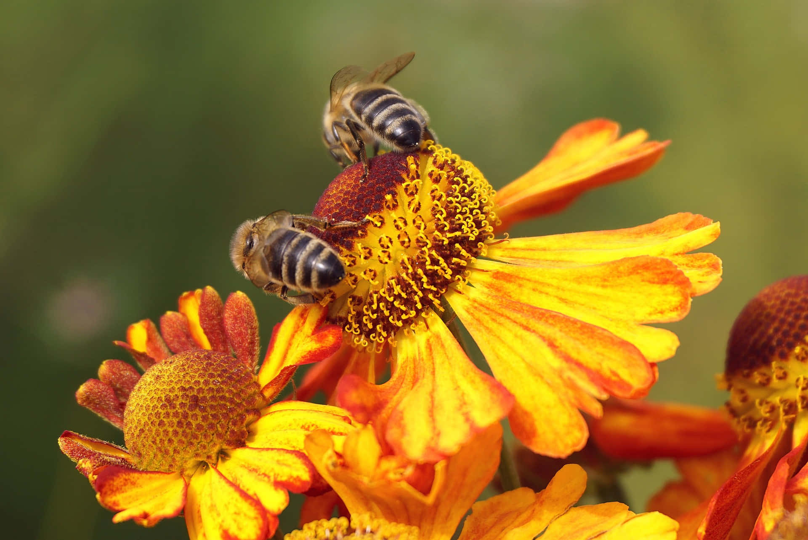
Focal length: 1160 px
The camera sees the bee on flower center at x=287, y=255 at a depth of 0.110m.
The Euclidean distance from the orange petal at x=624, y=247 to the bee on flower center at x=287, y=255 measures 0.033m.
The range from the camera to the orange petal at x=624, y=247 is 0.114m.
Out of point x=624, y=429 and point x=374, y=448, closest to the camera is point x=374, y=448.
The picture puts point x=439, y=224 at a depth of 0.115m.
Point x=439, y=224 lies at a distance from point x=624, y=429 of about 0.037m.
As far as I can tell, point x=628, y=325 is 0.101m from the camera.
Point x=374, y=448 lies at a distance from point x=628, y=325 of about 0.025m.
